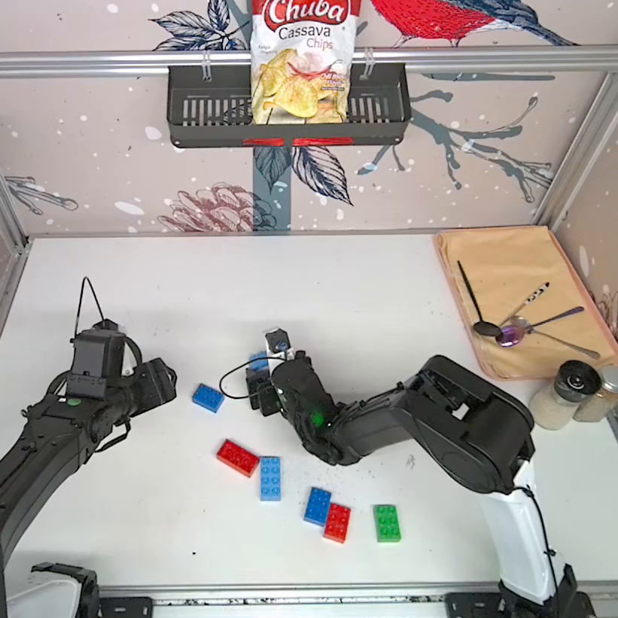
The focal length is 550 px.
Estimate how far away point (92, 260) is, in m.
1.19
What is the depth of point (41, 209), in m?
1.24
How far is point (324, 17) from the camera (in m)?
0.86
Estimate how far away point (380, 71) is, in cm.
94.2
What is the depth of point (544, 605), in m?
0.63
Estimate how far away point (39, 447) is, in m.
0.56
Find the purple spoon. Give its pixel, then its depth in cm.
(509, 336), 104.8 cm
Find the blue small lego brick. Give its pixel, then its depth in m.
(317, 508), 0.834 m
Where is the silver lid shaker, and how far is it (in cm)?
(615, 381), 86.9 cm
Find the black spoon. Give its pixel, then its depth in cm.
(483, 327), 106.3 cm
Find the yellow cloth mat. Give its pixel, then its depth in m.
(532, 309), 1.088 m
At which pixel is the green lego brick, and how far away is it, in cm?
(388, 527), 81.7 cm
